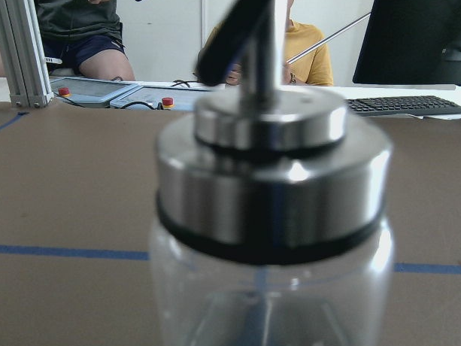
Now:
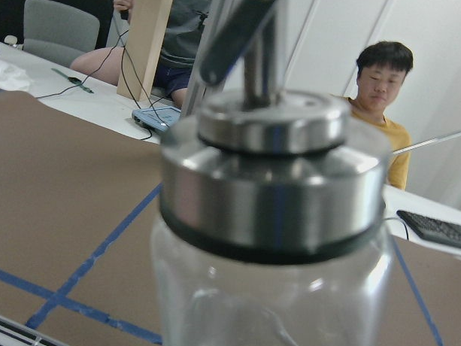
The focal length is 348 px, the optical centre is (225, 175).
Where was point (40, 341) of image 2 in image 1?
out of view
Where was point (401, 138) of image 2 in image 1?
[312, 36]
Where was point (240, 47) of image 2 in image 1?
moved
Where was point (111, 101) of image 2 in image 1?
[3, 91]
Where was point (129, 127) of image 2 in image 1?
hidden
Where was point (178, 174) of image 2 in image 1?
moved
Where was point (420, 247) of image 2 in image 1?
hidden
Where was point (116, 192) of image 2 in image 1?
out of view
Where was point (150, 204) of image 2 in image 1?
out of view
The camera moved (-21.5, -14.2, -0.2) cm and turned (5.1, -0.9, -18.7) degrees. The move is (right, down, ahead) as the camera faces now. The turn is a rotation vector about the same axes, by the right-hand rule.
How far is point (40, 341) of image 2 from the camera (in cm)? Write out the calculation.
Same point in image 1: out of view, so can't triangulate
Estimated depth ≈ 24.1 cm
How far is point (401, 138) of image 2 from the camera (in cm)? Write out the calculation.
Same point in image 1: (312, 36)
Lens distortion: small
Without the rotation = (312, 36) rotated by (-5.1, 0.9, 18.7) degrees = (350, 105)
Shift in x = 350 - 401 = -51 px
Pixels from centre = 350 - 225 = 125 px
Depth = (focal length × move right - pixels from centre × move ahead) / shift = (348 × (-21.5) - 125 × (-0.2)) / (-51) = (-7482 - (-25)) / (-51) = -7457 / (-51) = 146.2 cm
